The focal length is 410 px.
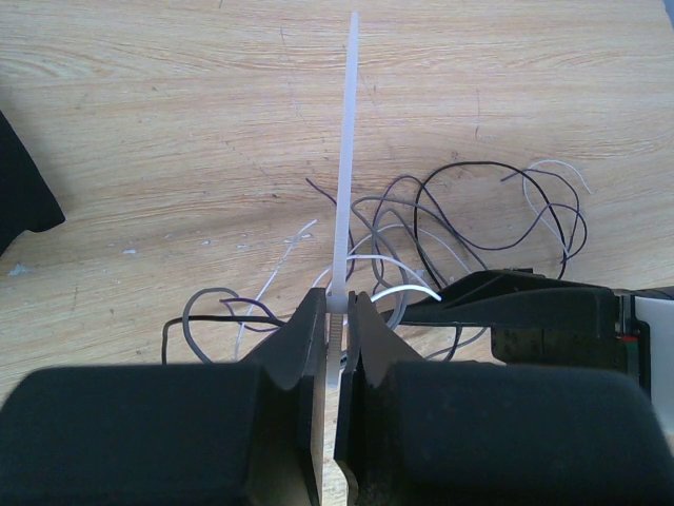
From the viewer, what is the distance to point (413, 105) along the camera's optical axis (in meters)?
0.405

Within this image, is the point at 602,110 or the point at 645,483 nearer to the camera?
the point at 645,483

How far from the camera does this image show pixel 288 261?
330 mm

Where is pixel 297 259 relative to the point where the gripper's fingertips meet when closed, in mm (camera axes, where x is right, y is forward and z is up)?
(-25, 183, 13)

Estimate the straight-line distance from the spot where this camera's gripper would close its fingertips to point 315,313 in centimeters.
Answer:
3.5

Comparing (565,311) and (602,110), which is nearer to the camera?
(565,311)

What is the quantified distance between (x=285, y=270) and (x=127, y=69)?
199mm

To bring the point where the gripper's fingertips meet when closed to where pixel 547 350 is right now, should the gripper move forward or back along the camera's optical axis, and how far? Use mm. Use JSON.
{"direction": "forward", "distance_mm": 82}

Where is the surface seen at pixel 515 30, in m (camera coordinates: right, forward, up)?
(0.209, 0.477, 0.262)

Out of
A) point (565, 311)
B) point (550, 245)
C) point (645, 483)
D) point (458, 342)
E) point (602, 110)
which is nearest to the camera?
point (645, 483)

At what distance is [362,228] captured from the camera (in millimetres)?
359

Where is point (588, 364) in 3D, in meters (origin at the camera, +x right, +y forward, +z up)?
(0.127, 0.206, -0.056)

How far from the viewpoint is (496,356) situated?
10.91 inches

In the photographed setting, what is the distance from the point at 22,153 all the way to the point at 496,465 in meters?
0.321

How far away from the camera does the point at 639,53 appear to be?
0.547 metres

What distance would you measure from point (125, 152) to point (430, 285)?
270 mm

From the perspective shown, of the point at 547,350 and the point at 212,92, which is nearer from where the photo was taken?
the point at 547,350

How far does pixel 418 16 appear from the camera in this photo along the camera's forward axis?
43.1cm

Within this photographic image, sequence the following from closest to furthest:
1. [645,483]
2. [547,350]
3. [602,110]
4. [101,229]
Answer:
1. [645,483]
2. [547,350]
3. [101,229]
4. [602,110]

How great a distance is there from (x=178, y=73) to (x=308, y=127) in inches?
4.43

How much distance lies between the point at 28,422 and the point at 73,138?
0.326 metres

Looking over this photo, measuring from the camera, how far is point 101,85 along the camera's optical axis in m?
0.309

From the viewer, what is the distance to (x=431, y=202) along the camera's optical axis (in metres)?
0.389

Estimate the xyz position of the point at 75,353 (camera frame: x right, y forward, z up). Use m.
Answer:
(-0.172, 0.269, -0.065)

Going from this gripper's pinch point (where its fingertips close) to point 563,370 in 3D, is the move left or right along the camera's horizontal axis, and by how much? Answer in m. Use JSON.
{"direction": "right", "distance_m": 0.025}

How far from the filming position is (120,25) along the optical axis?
0.323 m

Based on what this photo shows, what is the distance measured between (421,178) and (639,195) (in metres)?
0.301
